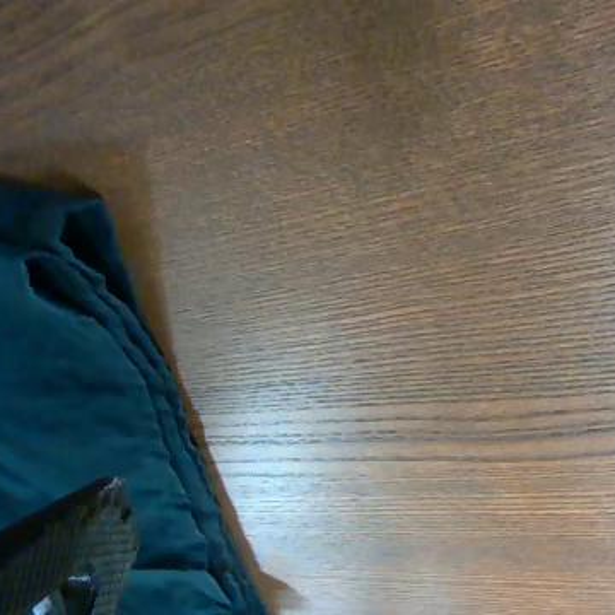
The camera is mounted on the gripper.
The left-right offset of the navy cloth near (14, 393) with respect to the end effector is 18 cm to the left.
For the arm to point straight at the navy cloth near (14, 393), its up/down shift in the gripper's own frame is 8 cm down.
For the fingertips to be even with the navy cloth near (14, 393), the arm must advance 15 cm.
